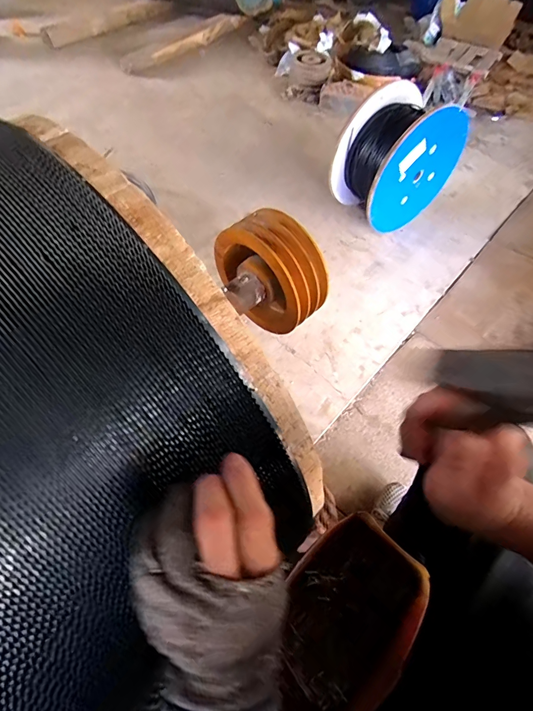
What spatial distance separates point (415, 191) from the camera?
129.9cm

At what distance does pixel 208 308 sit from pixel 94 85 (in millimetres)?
2389

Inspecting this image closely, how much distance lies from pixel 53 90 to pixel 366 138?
6.072ft

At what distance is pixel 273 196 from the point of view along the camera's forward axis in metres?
1.493

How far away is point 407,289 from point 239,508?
3.866 feet

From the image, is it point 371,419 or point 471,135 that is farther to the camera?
point 471,135

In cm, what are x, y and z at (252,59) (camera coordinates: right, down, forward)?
(-8.5, -181.8, 235.8)

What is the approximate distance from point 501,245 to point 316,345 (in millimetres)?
854

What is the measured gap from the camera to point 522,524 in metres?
0.295

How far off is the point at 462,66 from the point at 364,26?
78.9cm

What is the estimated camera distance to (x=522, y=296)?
130.2 cm

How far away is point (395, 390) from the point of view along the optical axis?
1.060 meters

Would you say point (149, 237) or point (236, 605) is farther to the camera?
point (149, 237)

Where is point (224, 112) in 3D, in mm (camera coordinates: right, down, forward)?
(-213, -1241, 1965)

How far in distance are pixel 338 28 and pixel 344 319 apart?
6.493ft

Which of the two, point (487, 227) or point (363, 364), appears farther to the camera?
point (487, 227)

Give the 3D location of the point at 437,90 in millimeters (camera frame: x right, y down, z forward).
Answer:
(812, -1256, 1819)

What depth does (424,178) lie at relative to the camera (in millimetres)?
1273

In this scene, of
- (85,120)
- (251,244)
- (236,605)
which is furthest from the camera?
(85,120)

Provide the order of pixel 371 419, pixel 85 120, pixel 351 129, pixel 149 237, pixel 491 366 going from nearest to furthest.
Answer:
pixel 491 366
pixel 149 237
pixel 371 419
pixel 351 129
pixel 85 120

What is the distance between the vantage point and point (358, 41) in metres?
2.167

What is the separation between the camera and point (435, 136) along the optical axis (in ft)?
3.806

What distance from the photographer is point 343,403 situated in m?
1.027
